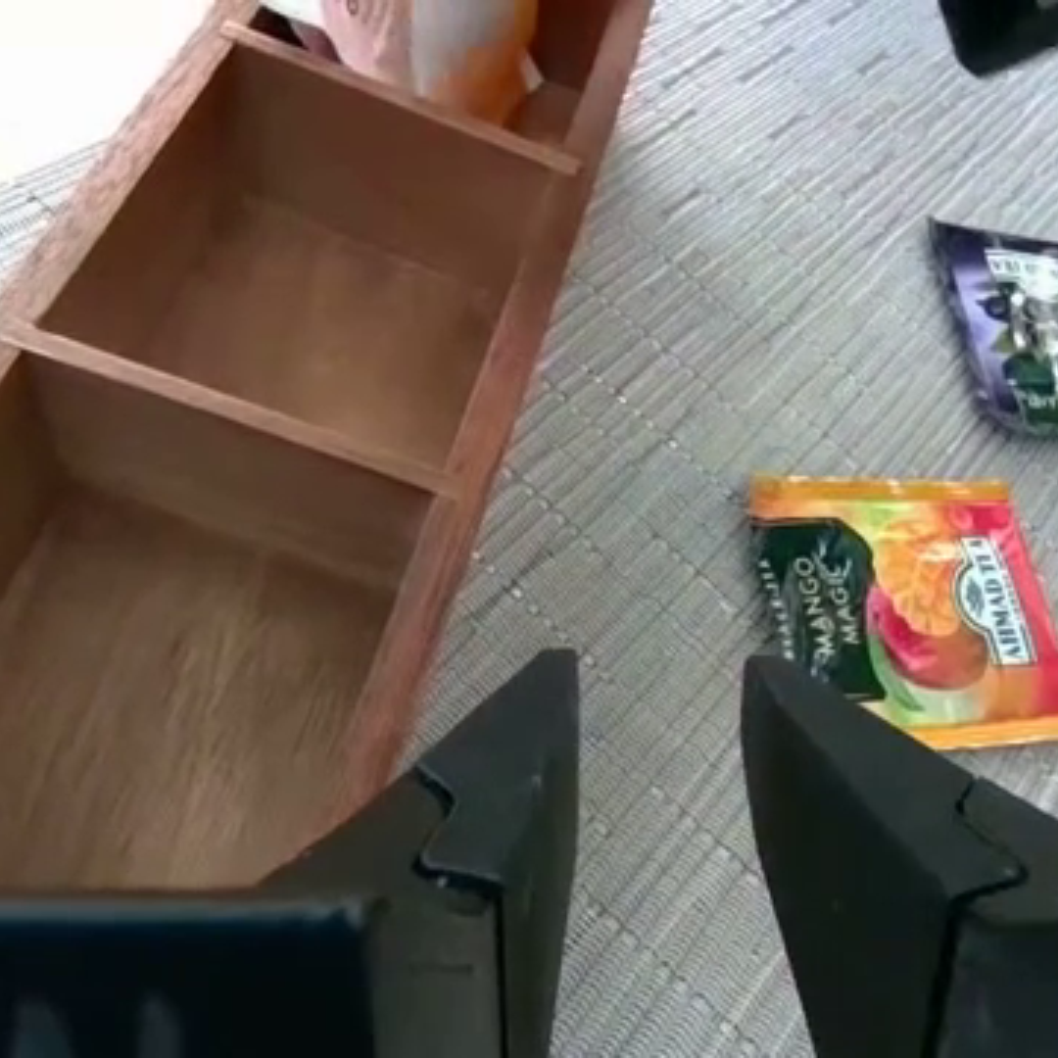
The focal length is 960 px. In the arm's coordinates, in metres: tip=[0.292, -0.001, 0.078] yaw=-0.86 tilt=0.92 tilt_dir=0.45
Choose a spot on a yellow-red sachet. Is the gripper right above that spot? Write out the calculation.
Yellow-red sachet: pixel (915, 606)
Where the gripper would land: (518, 841)
Offset right in the image ≈ 0.086 m
Offset up in the image ≈ 0.055 m
Image right, in the arm's axes = (cos(yaw), sin(yaw)) = (cos(-0.86), sin(-0.86)) = (0.652, -0.758)
Image up, in the arm's axes = (-sin(yaw), cos(yaw)) = (0.758, 0.652)
Move = offset right * image right + offset up * image up = 0.086 * (0.652, -0.758) + 0.055 * (0.758, 0.652) = (0.098, -0.029) m
Target = tip + move = (0.292, -0.001) + (0.098, -0.029) = (0.390, -0.030) m
Length of the move = sqrt(0.098^2 + (-0.029)^2) = 0.102 m
Lined up (within 0.02 m)? 0.102 >= 0.02, so no
